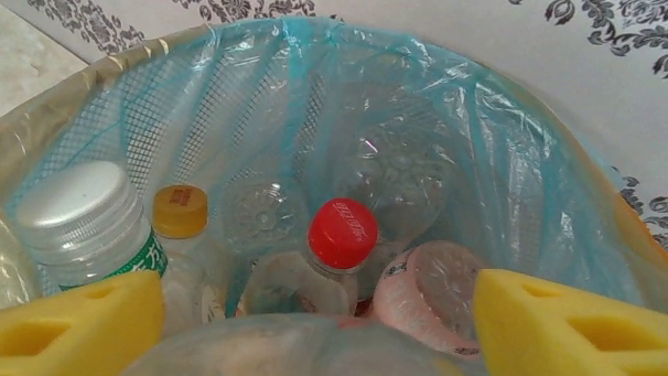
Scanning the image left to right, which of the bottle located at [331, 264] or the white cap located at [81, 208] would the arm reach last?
the bottle
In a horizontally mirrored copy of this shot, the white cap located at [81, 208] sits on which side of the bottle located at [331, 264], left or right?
right
